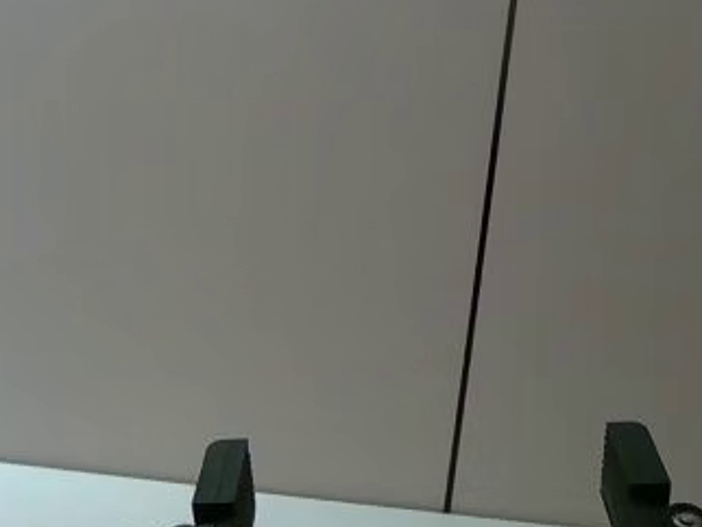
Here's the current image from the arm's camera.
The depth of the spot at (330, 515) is 54.4 cm.
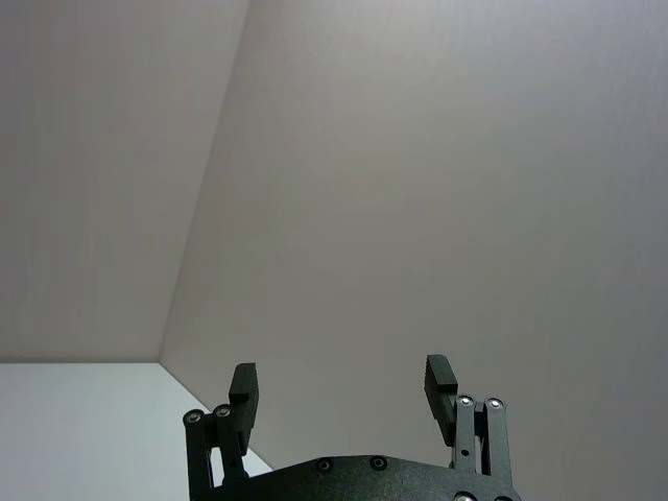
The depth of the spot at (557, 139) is 36.5 cm.
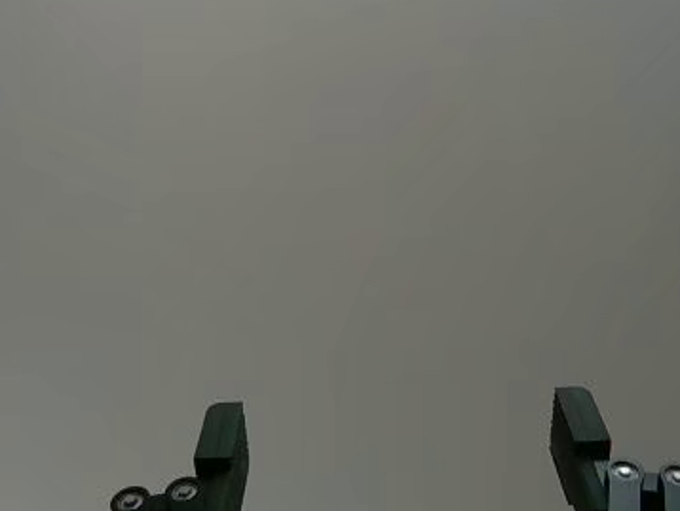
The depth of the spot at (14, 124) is 57.1 cm.
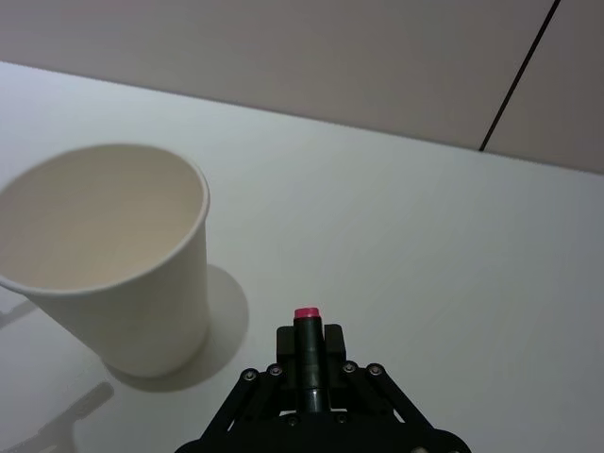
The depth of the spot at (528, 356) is 25.0 cm.
